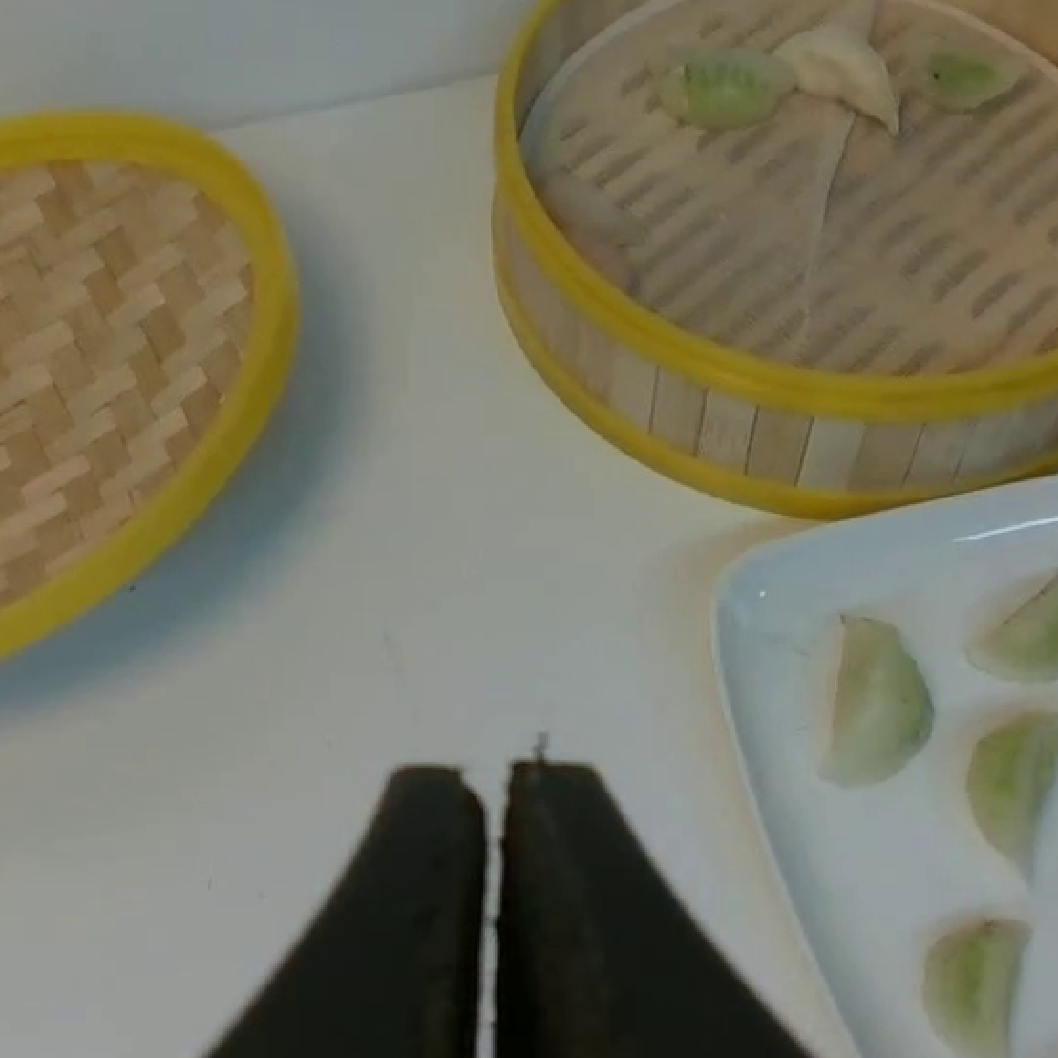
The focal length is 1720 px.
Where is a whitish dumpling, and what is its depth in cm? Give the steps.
Location: (881, 711)
Opposite edges: (875, 781), (880, 621)
Apparent size = sqrt((880 - 875)^2 + (781 - 621)^2) = 160 px
Physical size ≈ 5.2 cm
Distance = focal length * physical size / apparent size = 1720 * 5.2 / 160 = 55.9 cm
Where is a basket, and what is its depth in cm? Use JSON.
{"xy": [839, 310], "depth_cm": 61.2}
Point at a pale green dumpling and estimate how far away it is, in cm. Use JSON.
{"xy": [1034, 644], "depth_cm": 55.7}
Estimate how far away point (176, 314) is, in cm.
59.5
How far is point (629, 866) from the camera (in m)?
0.099
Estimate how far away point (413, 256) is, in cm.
67.9
